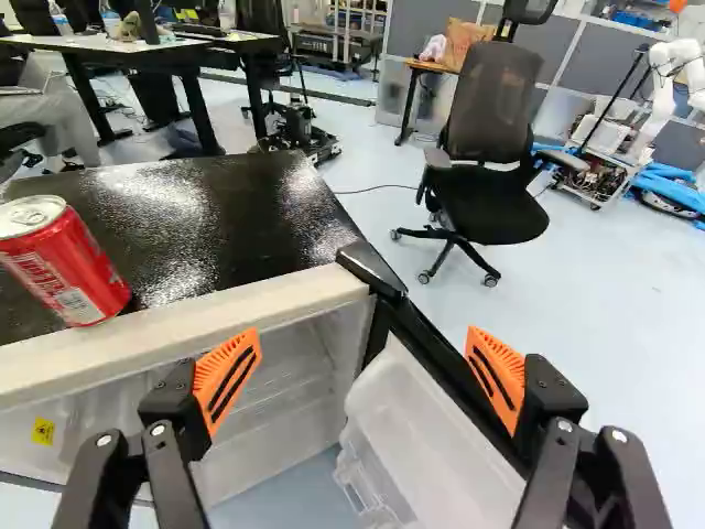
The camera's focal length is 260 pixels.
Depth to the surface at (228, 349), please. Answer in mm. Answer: Close to 149 millimetres.
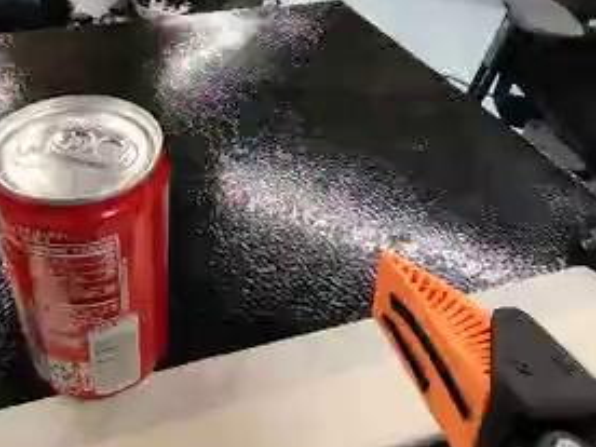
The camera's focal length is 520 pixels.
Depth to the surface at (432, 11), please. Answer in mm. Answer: Close to 2702 millimetres.
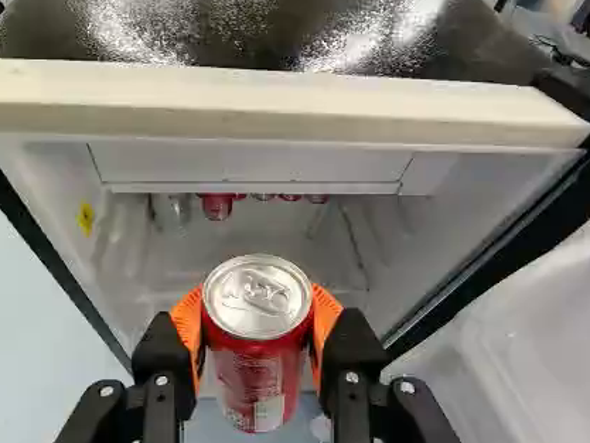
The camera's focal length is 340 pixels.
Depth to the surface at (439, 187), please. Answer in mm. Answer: Close to 420 millimetres.
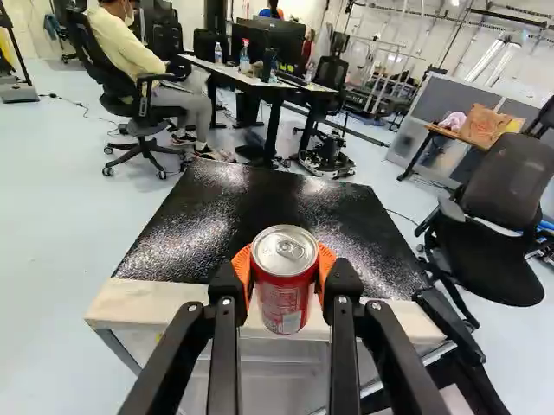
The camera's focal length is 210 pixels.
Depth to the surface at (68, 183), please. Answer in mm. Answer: Close to 1488 millimetres.
